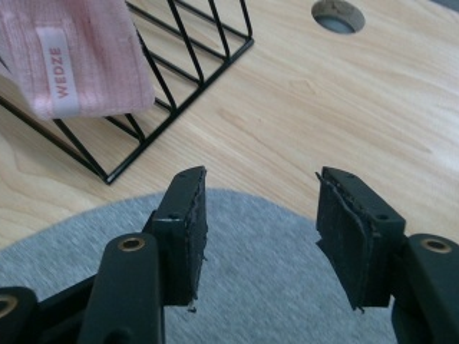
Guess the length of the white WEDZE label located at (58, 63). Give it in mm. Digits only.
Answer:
39
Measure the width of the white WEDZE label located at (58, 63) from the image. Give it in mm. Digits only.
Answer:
10
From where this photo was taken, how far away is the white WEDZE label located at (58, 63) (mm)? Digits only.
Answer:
140
